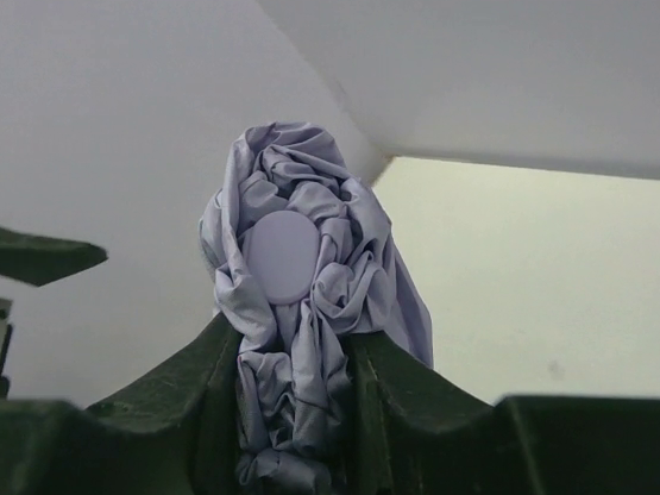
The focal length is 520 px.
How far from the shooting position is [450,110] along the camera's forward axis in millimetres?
760

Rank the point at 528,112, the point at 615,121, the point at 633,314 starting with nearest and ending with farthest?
the point at 633,314
the point at 615,121
the point at 528,112

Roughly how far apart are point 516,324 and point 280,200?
545 mm

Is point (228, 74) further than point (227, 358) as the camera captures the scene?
Yes

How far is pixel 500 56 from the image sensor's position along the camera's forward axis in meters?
0.616

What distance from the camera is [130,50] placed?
0.732m

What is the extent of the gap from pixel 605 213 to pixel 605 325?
15.4 centimetres

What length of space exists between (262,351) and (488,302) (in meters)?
0.583

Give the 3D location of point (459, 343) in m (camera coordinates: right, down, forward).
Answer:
(0.156, 0.116, 0.632)

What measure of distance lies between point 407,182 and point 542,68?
0.353m

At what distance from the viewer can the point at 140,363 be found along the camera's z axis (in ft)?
2.739

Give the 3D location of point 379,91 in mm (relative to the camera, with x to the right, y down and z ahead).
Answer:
(80, -252, 835)

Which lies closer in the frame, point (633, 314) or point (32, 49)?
point (633, 314)

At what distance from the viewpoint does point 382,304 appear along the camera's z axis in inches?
4.47

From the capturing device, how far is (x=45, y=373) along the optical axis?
75.4 cm

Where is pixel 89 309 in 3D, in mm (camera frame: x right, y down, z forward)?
(-369, 96, 772)

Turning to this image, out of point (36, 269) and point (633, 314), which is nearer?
point (36, 269)

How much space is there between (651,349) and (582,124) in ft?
0.904

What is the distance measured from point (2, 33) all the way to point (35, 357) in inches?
17.79

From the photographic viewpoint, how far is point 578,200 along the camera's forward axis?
26.07 inches

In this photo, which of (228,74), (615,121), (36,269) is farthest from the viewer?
(228,74)

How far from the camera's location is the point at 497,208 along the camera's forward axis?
73.9cm

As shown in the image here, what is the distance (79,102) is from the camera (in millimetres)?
709
